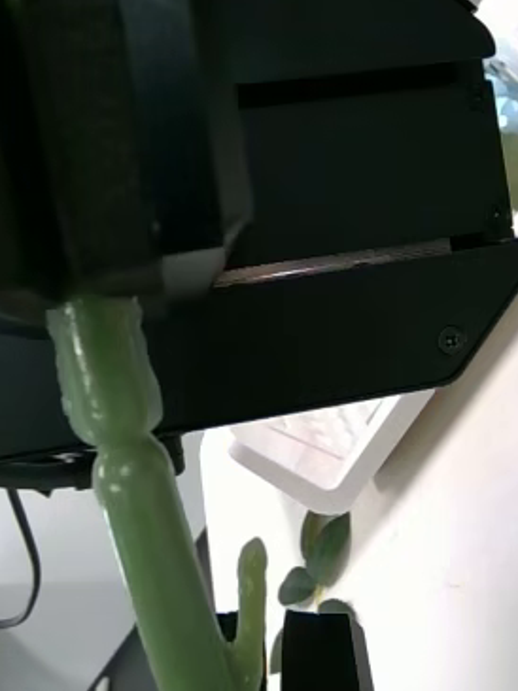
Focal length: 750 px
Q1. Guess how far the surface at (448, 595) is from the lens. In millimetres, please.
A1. 454

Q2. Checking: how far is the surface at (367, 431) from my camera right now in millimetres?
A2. 542

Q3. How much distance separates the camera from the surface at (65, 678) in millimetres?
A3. 3159

